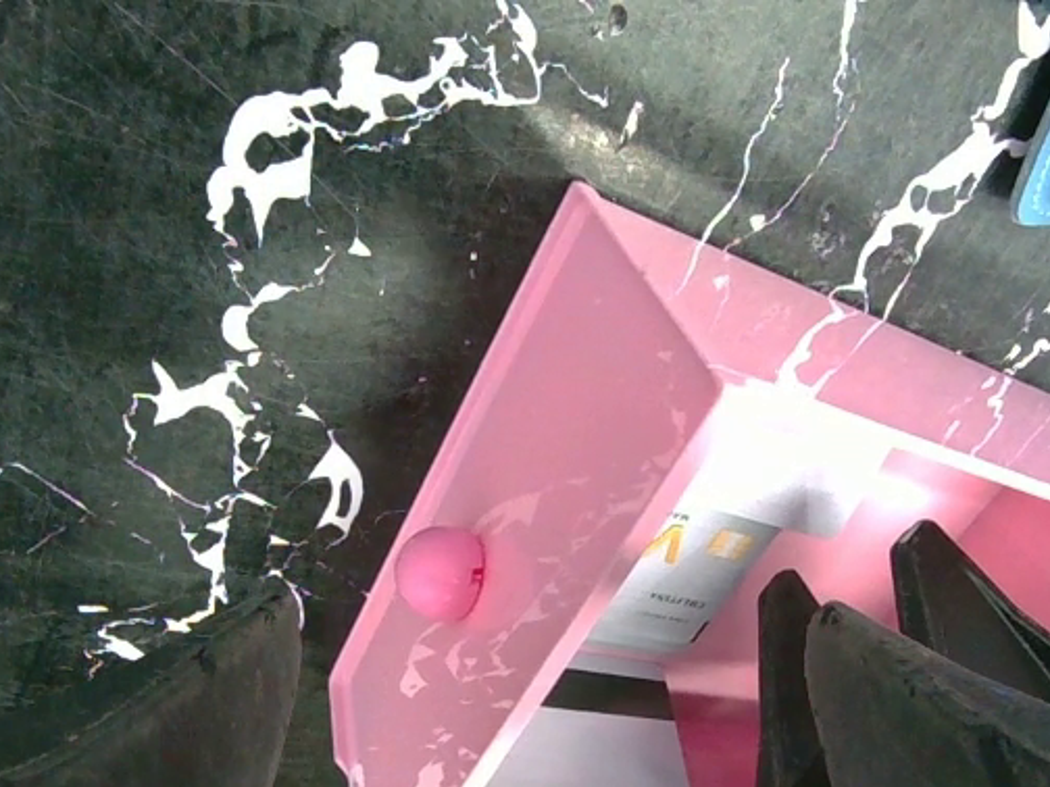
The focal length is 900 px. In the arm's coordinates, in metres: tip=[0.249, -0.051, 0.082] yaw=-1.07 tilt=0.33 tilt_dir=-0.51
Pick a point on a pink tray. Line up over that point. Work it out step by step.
Pink tray: pixel (667, 348)
Going straight down, the gripper lands at: (539, 589)
Gap right in the image ≈ 0.022 m
Gap up in the image ≈ 0.040 m
Image right, in the arm's axes = (cos(yaw), sin(yaw)) = (cos(-1.07), sin(-1.07)) = (0.480, -0.877)
Image up, in the arm's axes = (-sin(yaw), cos(yaw)) = (0.877, 0.480)
Move = gap right · image right + gap up · image up = 0.022 · (0.480, -0.877) + 0.040 · (0.877, 0.480) = (0.046, 0.000) m
Target = tip + move = (0.249, -0.051) + (0.046, 0.000) = (0.295, -0.051) m
Length of the move = √(0.046² + 0.000²) = 0.046 m
Lined up to begin with (within 0.02 m)? 0.046 ≥ 0.02, so no
